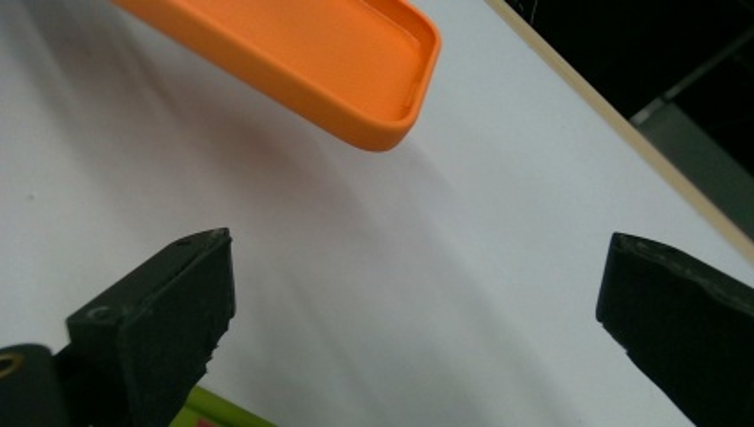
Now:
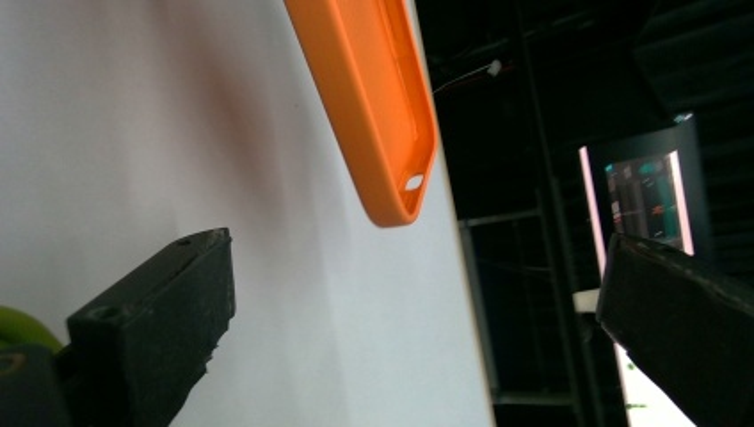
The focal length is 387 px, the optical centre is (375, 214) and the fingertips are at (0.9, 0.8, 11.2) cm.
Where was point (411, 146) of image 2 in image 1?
[416, 55]
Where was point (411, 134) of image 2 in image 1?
[410, 45]
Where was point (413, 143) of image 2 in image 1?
[417, 51]
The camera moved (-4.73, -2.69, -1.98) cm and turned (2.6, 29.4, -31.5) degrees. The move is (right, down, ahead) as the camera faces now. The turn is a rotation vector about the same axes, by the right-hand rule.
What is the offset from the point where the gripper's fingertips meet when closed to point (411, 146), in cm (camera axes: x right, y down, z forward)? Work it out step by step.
Match in image 1: (416, 55)
Lens distortion: small
Corrected for the turn = (416, 55) rotated by (-2.6, -29.4, 31.5) degrees = (297, 62)
Parallax in x = 297 - 411 = -114 px
Pixels from centre = 297 - 375 = -78 px
Depth = (focal length · move right - pixels from centre · move ahead) / parallax = (387 · (-4.73) - (-78) · (-1.98)) / (-114) = (-1830.51 - 154.44) / (-114) = -1984.95 / (-114) = 17.4 cm
Right of the camera = (x - centre x) · depth / focal length = (411 - 375) · 17.4 / 387 = 1.6 cm
Down from the camera = (y - centre y) · depth / focal length = (146 - 214) · 17.4 / 387 = -3.1 cm
Offset = (right, down, depth) - fingertips = (1.6, -3.1, 17.4) - (0.9, 0.8, 11.2) = (0.7, -3.9, 6.2) cm
Between the fingers? no
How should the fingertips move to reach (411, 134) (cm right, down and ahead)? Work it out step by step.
Match in image 1: (410, 45)
Lens distortion: small
Corrected for the turn = (410, 45) rotated by (-2.6, -29.4, 31.5) degrees = (297, 50)
Parallax in x = 297 - 411 = -114 px
Pixels from centre = 297 - 375 = -78 px
Depth = (focal length · move right - pixels from centre · move ahead) / parallax = (387 · (-4.73) - (-78) · (-1.98)) / (-114) = (-1830.51 - 154.44) / (-114) = -1984.95 / (-114) = 17.4 cm
Right of the camera = (x - centre x) · depth / focal length = (411 - 375) · 17.4 / 387 = 1.6 cm
Down from the camera = (y - centre y) · depth / focal length = (134 - 214) · 17.4 / 387 = -3.6 cm
Offset = (right, down, depth) - fingertips = (1.6, -3.6, 17.4) - (0.9, 0.8, 11.2) = (0.7, -4.4, 6.2) cm
Between the fingers? no
